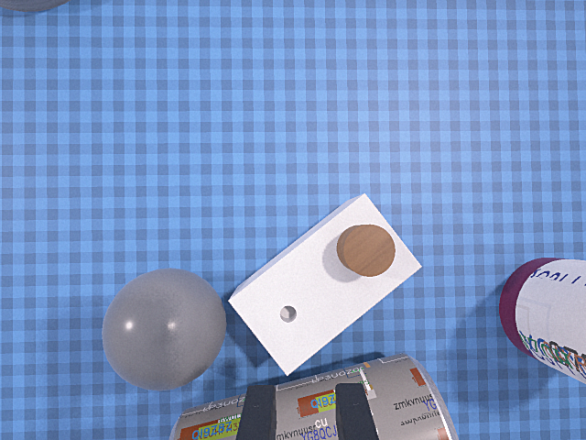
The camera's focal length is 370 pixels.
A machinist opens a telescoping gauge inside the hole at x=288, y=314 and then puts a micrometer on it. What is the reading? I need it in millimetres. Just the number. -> 8
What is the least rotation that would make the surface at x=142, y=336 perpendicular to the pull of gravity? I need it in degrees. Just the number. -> 9
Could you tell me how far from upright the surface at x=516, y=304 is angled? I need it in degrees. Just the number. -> 1
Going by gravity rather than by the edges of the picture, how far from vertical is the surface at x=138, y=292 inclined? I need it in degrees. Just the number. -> 41
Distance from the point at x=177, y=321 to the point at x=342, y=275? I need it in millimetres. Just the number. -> 75
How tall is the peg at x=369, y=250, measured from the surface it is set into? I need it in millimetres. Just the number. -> 18
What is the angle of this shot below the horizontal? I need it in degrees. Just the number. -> 87
